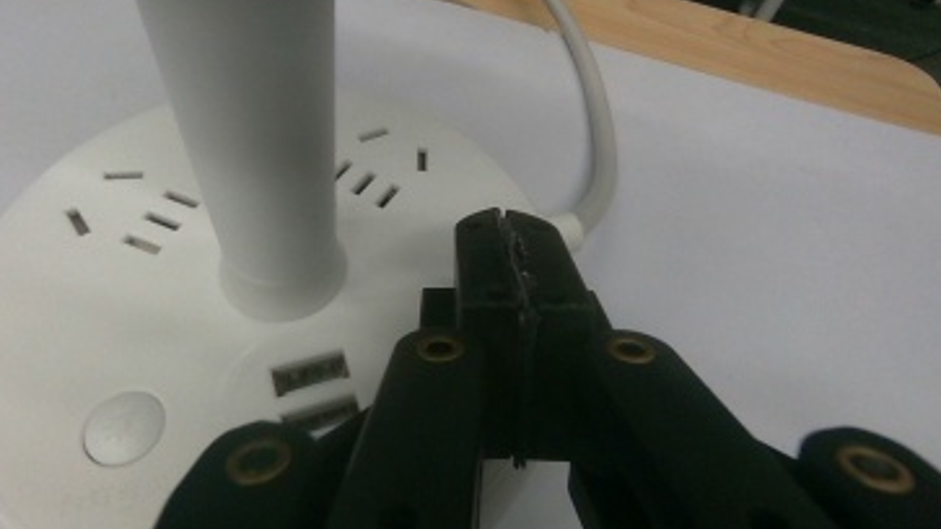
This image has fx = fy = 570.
Prompt: How broad is the round button in centimetres?
Response: Something like 1.2 centimeters.

Prompt: Of the two, the stem and the round button, which is closest to the camera?
Response: Pretty sure it's the stem.

